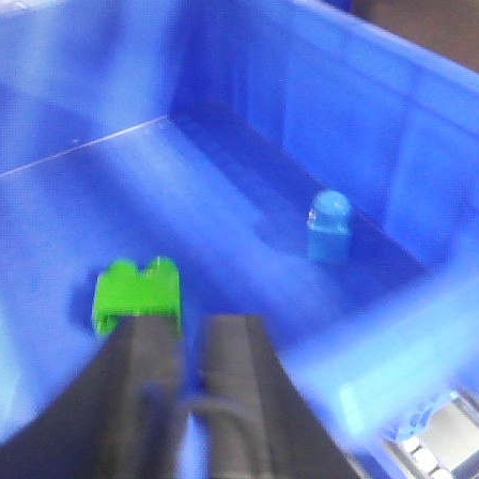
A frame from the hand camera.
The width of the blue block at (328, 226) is 3.1cm.
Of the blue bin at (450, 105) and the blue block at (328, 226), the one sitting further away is the blue block.
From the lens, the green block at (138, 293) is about 39.7cm away.
